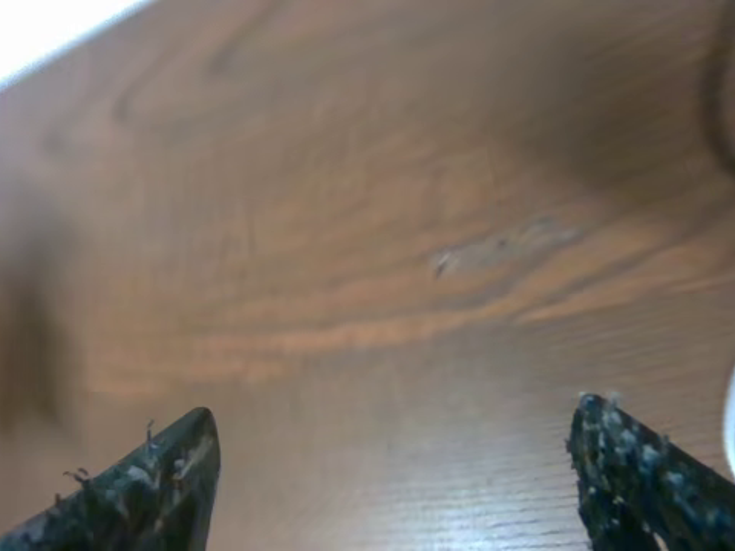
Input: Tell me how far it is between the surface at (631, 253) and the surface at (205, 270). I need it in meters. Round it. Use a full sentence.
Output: Measured point to point, the surface at (631, 253) and the surface at (205, 270) are 0.28 meters apart.
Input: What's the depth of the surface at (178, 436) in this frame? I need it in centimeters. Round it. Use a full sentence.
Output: From the lens, the surface at (178, 436) is about 9 centimeters away.
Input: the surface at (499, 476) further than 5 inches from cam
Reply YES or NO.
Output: YES
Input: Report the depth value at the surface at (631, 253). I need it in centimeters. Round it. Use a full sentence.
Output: From the lens, the surface at (631, 253) is about 25 centimeters away.
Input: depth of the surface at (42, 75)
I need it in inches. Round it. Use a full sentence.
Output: The camera is separated from the surface at (42, 75) by 19 inches.
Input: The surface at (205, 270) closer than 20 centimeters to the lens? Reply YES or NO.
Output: NO
